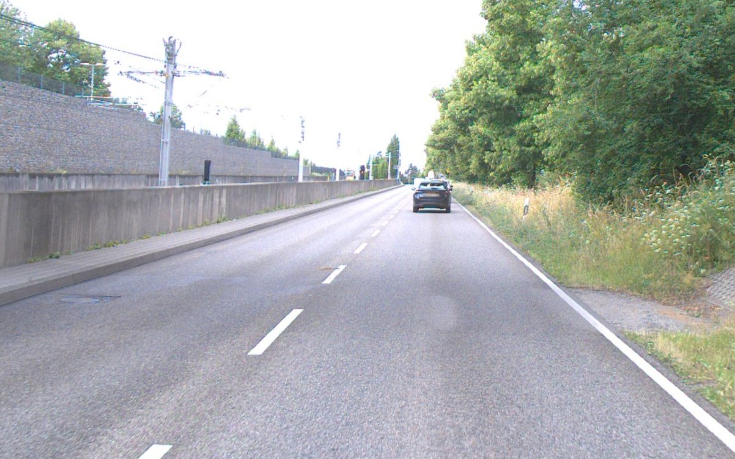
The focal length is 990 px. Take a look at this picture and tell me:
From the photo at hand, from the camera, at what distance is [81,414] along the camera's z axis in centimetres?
667

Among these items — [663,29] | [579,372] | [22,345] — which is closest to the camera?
[579,372]

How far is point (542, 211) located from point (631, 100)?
241 inches

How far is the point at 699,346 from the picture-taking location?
29.7 ft

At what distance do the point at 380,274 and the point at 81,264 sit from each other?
181 inches

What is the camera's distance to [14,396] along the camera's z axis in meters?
7.22

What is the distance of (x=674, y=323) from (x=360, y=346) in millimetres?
3993

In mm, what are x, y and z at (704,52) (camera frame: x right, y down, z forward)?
(6734, -3361, 19136)

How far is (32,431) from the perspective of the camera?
6.26m

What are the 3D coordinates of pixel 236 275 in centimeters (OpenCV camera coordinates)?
(-203, 68, 1579)

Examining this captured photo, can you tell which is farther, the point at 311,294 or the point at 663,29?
the point at 663,29

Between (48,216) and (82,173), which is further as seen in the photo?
(82,173)

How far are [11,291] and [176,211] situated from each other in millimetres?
11341

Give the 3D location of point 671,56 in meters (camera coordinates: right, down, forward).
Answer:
(5.84, -3.17, 18.49)

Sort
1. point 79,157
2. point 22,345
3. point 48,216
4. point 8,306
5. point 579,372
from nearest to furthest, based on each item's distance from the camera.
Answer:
point 579,372 → point 22,345 → point 8,306 → point 48,216 → point 79,157

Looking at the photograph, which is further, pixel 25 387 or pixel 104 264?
pixel 104 264

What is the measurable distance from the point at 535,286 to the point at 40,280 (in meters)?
6.76

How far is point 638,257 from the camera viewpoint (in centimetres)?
1595

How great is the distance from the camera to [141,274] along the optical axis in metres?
15.9

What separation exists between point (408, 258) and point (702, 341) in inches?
411

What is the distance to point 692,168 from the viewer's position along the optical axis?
20.6 meters

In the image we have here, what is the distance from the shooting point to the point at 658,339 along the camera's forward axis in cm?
936

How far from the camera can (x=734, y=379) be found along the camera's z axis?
294 inches
